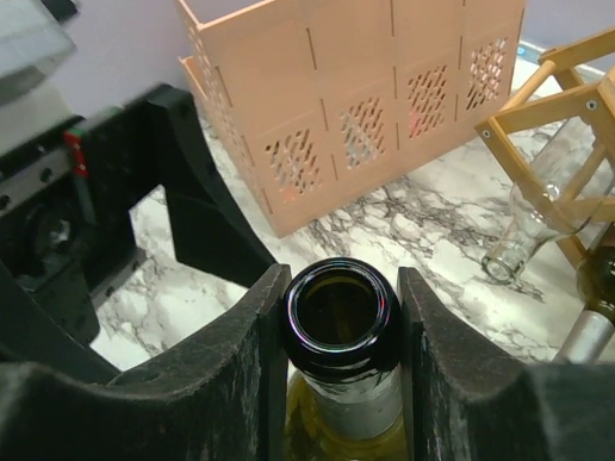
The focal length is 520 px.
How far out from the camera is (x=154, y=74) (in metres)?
0.746

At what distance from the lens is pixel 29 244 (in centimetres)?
22.1

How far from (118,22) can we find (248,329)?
679 mm

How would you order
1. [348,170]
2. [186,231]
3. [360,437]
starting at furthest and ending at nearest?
[348,170]
[186,231]
[360,437]

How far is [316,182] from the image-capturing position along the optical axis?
1.831 ft

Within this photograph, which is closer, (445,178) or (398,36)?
(398,36)

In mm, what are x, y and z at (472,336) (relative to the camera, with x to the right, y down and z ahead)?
(30, 19, 92)

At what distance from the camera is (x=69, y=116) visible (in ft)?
0.733

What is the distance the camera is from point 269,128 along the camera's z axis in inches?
18.61

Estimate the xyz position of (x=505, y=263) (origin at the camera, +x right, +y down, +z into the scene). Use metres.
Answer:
(0.146, 0.025, 0.366)

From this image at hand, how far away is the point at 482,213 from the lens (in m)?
0.568

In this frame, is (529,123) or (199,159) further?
(529,123)

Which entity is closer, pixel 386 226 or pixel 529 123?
pixel 529 123

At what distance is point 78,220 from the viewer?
243 millimetres

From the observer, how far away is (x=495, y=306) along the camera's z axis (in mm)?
503

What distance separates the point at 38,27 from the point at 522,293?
0.467 m

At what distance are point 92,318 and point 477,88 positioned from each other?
472 millimetres

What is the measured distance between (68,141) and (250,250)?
9.7 cm

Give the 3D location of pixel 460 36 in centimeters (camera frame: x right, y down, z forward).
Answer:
(15.3, -19.5, 49.6)

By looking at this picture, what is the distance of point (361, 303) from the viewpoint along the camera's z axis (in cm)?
12.7

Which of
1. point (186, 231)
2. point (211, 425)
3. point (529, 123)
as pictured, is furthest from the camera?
point (529, 123)

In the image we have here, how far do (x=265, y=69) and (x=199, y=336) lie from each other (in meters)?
0.361

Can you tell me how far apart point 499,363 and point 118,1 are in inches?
27.92
